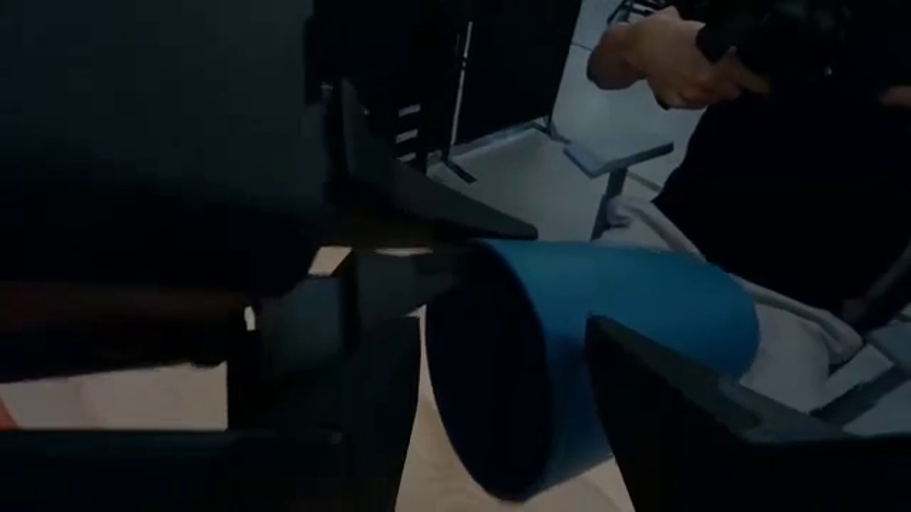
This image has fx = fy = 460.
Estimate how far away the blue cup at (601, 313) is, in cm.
16.5
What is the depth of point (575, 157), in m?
0.83
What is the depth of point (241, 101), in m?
0.06
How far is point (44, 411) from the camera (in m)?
0.29
